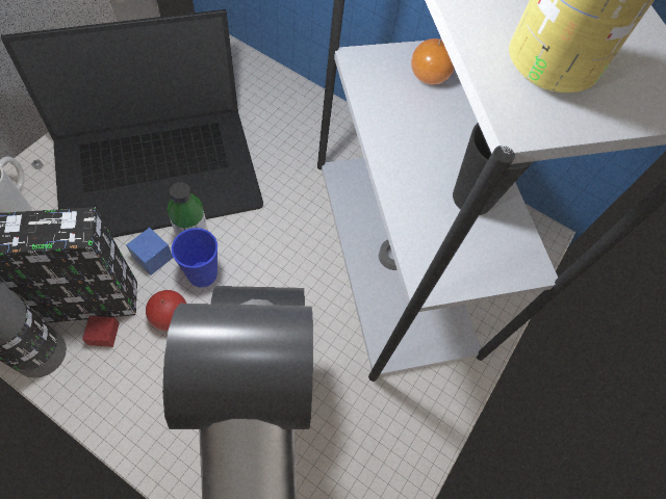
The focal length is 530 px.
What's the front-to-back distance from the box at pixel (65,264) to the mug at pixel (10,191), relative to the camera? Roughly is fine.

About 17cm.

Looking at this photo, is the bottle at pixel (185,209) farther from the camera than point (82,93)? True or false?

False.

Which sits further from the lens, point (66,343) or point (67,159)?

Point (67,159).

